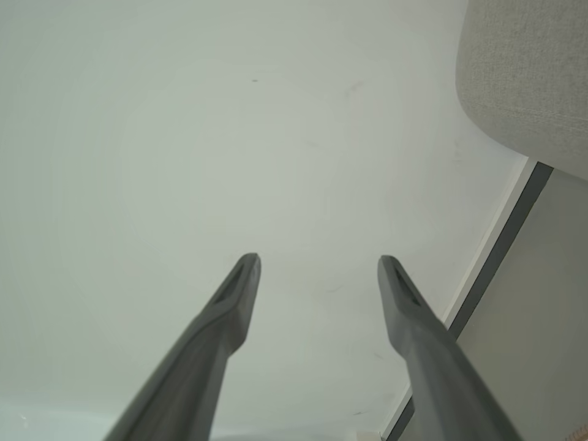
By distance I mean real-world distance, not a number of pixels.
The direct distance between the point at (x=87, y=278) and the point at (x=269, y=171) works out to 20 in.
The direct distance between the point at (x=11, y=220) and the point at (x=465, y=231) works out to 37 in.
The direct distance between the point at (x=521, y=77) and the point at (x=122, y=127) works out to 23 in.
